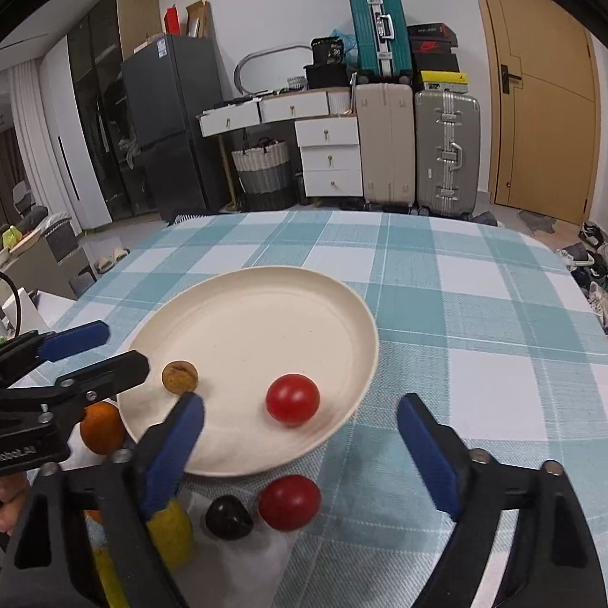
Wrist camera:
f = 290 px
Taking the small brown fruit at pixel (179, 376) as reference, the red tomato at pixel (292, 399) appears on the right side in the photo.
Looking at the image, the dark plum is positioned relative to the small brown fruit at pixel (179, 376) in this vertical direction: down.
Toward the red tomato at pixel (292, 399), the cream plate at pixel (268, 304) must move in the image in this vertical direction: down.
toward the small brown fruit at pixel (179, 376), the camera-relative depth direction for the dark plum: farther
Pushing the cream plate at pixel (268, 304) to the dark plum moves it, in depth from the camera, closer
